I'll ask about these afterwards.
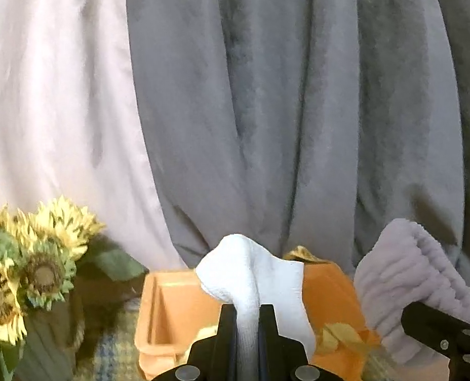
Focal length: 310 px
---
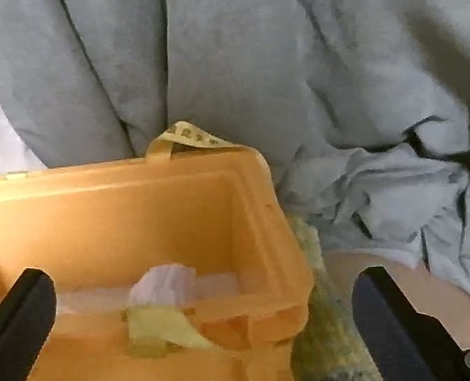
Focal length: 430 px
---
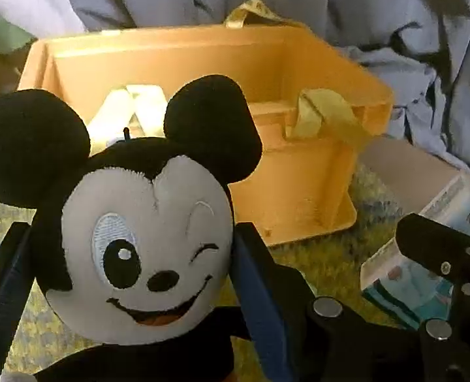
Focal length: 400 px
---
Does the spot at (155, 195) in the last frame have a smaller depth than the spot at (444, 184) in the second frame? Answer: Yes.
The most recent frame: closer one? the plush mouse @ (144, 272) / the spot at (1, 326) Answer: The spot at (1, 326).
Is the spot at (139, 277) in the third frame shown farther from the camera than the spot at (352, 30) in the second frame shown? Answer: No.
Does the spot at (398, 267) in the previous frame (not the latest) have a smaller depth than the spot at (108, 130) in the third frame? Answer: No.
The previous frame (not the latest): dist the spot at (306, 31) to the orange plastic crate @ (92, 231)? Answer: 0.284 m.
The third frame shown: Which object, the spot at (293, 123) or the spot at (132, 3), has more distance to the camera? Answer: The spot at (132, 3).
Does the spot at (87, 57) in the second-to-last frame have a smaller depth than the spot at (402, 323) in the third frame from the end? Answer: No.
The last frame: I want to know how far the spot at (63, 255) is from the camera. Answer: 0.097 m.
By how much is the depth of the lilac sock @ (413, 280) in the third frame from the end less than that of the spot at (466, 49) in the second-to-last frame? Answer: 0.172 m.
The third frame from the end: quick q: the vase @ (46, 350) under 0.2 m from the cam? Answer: No.
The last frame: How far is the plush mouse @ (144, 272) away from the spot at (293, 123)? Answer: 0.196 m.
